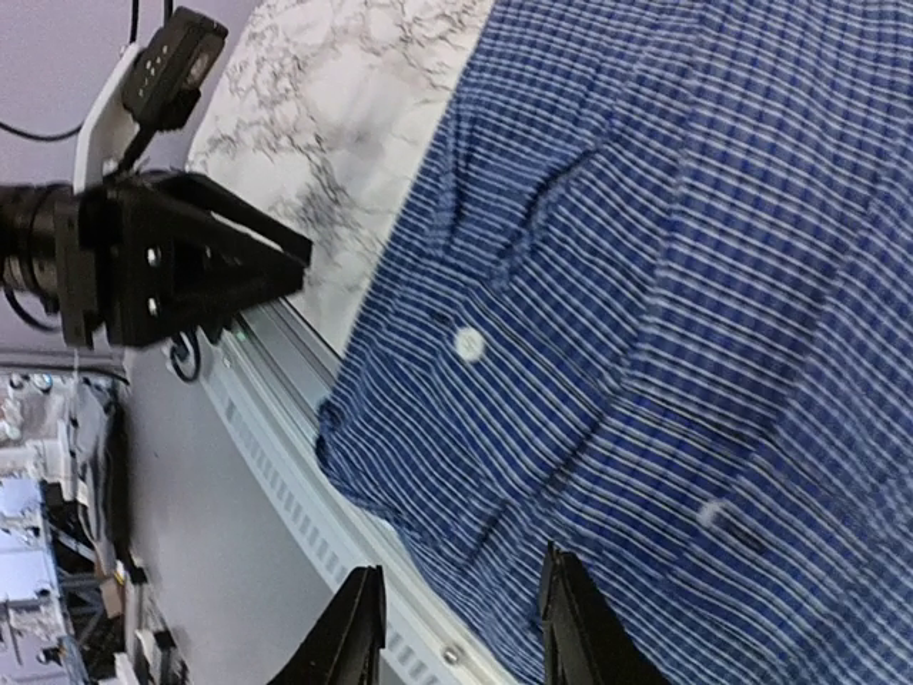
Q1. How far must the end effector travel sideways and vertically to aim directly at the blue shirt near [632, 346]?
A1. Approximately 62 millimetres right and 17 millimetres up.

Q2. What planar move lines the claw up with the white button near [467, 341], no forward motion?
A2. Just 8 millimetres right and 3 millimetres up.

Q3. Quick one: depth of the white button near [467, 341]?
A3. Around 191 millimetres.

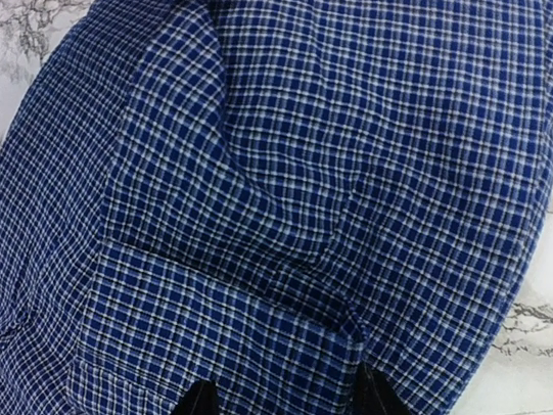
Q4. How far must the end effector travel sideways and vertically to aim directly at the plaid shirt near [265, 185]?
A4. Approximately 4 millimetres left and 42 millimetres up.

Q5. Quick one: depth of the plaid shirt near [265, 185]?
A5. Around 128 millimetres.

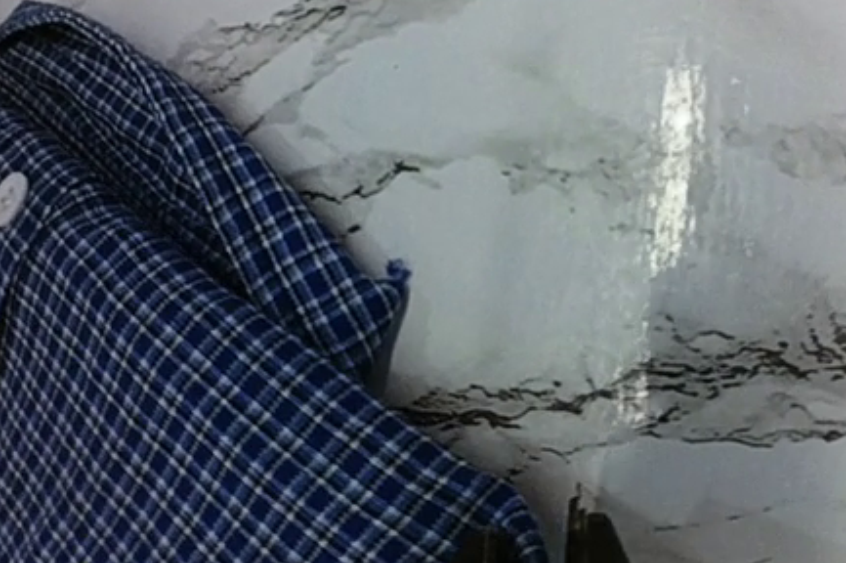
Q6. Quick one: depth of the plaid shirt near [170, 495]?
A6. Around 109 millimetres.

